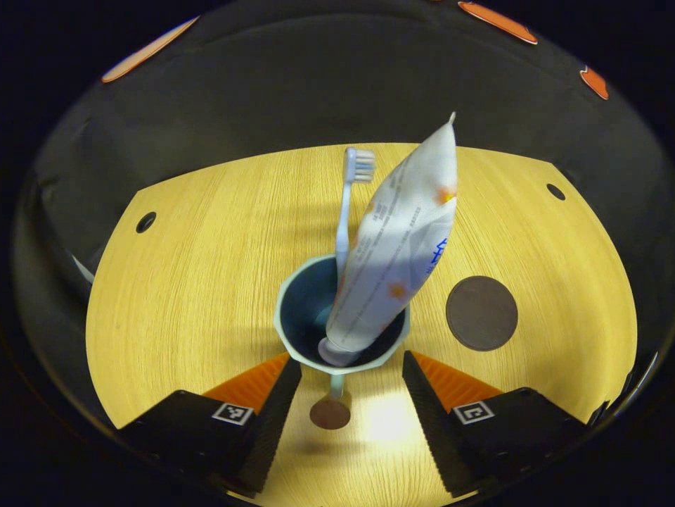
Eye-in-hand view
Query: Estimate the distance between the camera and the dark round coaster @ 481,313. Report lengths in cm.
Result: 22.5 cm.
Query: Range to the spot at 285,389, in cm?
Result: 10.3 cm.
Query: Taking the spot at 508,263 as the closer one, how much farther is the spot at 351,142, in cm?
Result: 14.1 cm.
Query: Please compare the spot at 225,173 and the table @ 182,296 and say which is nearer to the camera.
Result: The table @ 182,296.
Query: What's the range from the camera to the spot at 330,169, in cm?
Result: 39.4 cm.
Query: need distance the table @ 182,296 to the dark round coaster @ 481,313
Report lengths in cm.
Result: 41.4 cm.
